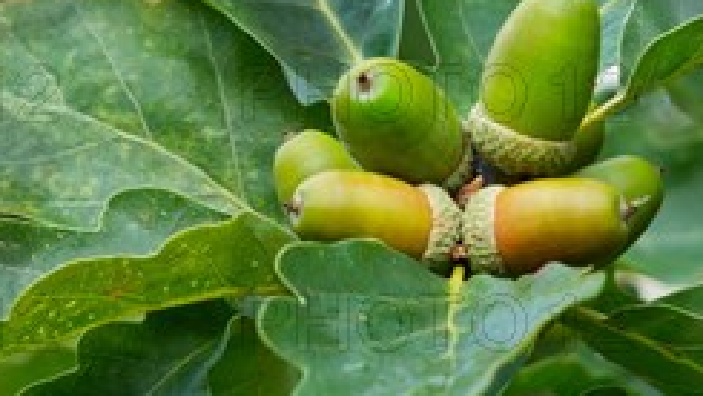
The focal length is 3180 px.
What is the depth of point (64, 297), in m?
0.398
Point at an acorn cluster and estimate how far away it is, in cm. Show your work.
Pixel: (477, 159)
Endpoints: (276, 185), (649, 162)
Apparent span = √((649 − 276)² + (185 − 162)²) = 374 px
Physical span ≈ 4.9 cm
Depth = focal length × physical span / apparent span = 3180 × 4.9 / 374 = 41.7 cm
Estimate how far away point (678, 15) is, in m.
0.423
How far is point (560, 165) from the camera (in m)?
0.425
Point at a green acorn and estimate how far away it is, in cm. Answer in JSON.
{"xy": [538, 84], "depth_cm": 41.6}
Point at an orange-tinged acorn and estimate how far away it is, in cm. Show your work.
Pixel: (377, 213)
Endpoints: (291, 199), (460, 231)
Apparent span = √((460 − 291)² + (231 − 199)²) = 172 px
Physical span ≈ 2.2 cm
Depth = focal length × physical span / apparent span = 3180 × 2.2 / 172 = 40.7 cm
